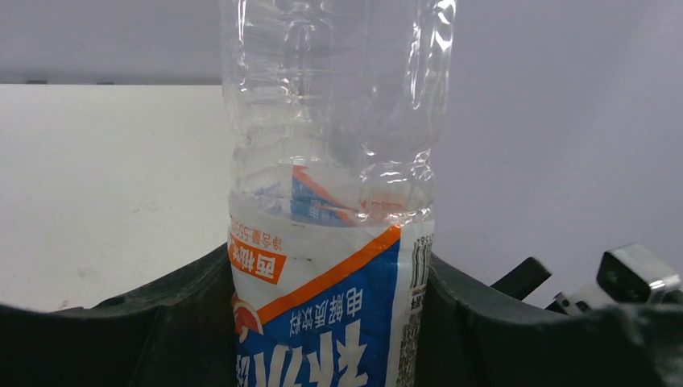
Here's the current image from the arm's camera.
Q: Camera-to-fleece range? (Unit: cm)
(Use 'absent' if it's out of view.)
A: absent
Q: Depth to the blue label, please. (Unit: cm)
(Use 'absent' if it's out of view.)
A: 8.4 cm
